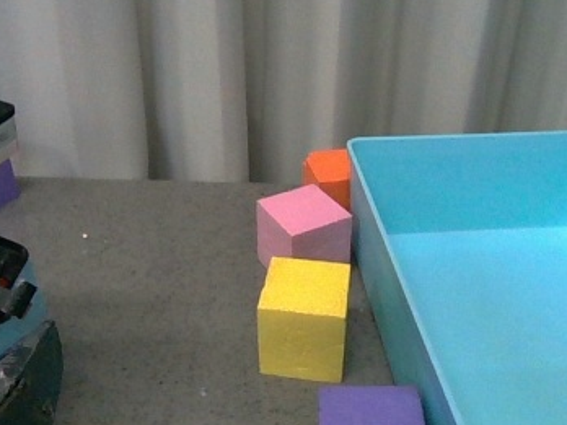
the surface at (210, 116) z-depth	26.4in
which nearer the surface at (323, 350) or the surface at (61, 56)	the surface at (323, 350)
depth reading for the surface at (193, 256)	23.1in
